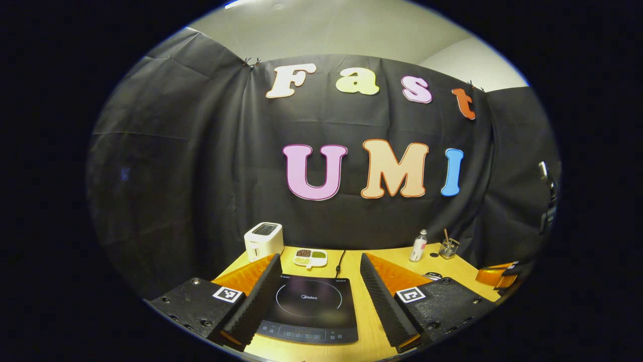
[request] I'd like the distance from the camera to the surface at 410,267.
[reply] About 56.6 cm
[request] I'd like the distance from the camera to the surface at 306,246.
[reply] About 79.6 cm
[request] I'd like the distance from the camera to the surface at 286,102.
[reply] About 75.2 cm
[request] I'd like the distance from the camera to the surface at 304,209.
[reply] About 78.2 cm
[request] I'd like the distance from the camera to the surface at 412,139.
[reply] About 69.0 cm
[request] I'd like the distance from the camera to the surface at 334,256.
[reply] About 71.2 cm
